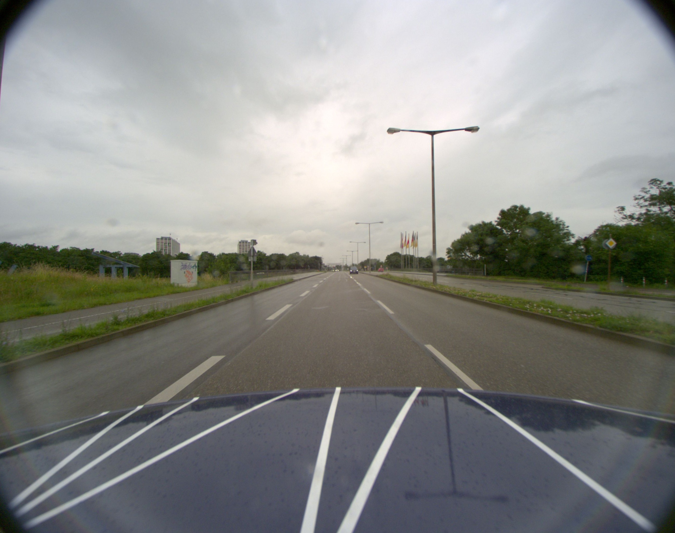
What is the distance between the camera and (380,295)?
42.3 ft

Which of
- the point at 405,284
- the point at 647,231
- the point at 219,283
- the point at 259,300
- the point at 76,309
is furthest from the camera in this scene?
the point at 647,231

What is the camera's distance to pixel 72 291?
11.2 m

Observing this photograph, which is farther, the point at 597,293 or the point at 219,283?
the point at 219,283

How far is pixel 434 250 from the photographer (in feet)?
48.2

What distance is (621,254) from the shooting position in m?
21.9

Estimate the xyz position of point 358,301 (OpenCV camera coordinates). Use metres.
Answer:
(0.92, 1.52, 11.06)

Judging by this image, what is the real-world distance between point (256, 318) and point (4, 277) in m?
17.6

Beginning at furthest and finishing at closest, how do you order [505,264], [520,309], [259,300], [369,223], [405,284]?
[369,223] → [505,264] → [405,284] → [259,300] → [520,309]

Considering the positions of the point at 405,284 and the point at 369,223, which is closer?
the point at 405,284

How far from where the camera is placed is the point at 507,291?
15252 mm

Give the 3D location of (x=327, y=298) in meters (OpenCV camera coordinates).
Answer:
(-0.61, 1.57, 12.89)

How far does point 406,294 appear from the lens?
1345 cm

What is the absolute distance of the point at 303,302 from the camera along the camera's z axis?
11.6 metres

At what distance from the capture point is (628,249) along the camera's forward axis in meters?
21.1

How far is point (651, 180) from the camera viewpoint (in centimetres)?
3106

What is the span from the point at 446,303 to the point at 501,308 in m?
2.45

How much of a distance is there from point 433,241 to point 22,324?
17.6 meters

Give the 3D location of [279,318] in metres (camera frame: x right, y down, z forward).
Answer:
(-2.03, 1.68, 8.12)

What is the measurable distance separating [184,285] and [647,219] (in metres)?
48.0

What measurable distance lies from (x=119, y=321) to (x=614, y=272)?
122ft

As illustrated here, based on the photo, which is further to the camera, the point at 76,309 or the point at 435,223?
the point at 435,223

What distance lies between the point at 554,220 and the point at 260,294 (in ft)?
108
